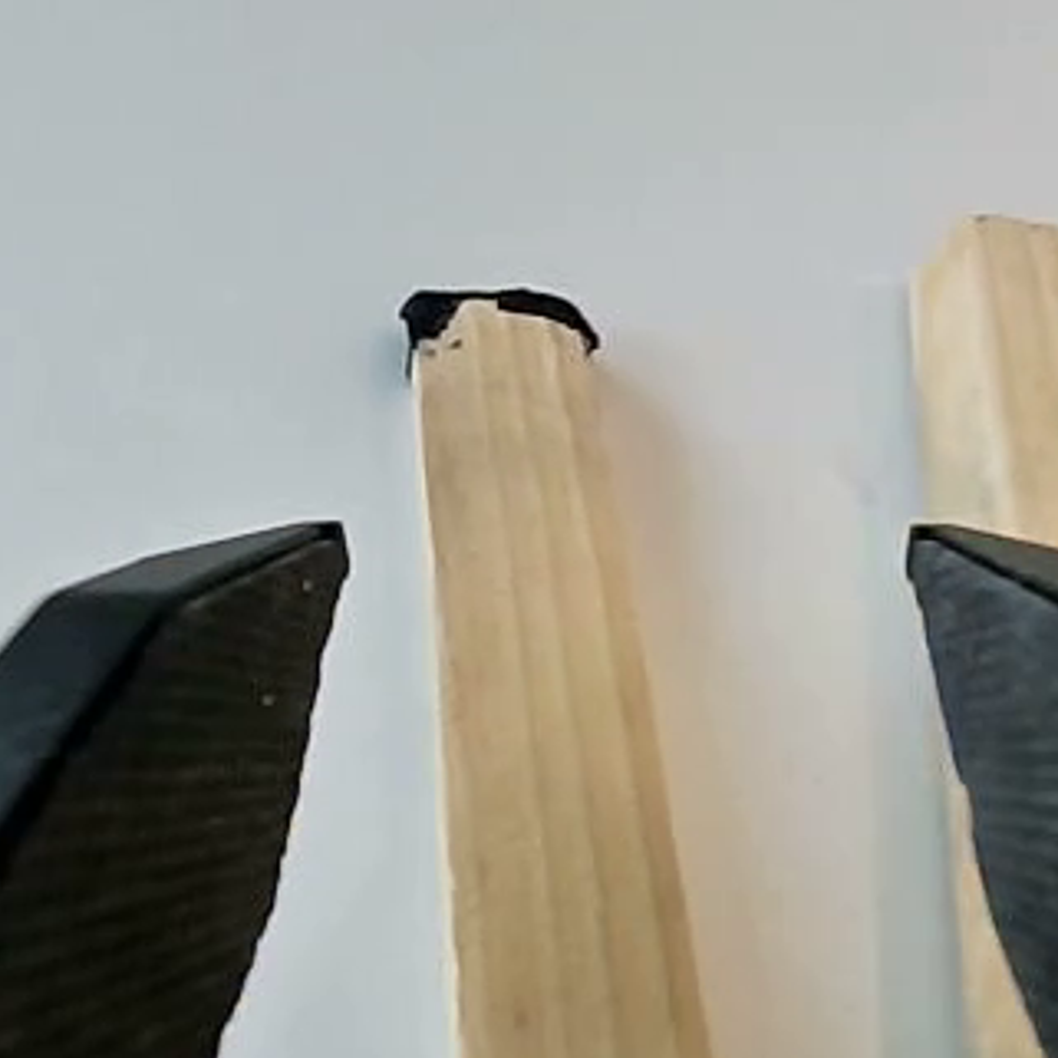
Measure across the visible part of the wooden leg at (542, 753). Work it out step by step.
True size ≈ 2.5 cm
Edge pixels: (442, 762), (655, 744)
Apparent size = sqrt((655 - 442)^2 + (762 - 744)^2) = 214 px
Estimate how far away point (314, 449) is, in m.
0.140
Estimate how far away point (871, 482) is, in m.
0.159
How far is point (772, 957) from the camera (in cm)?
11.8
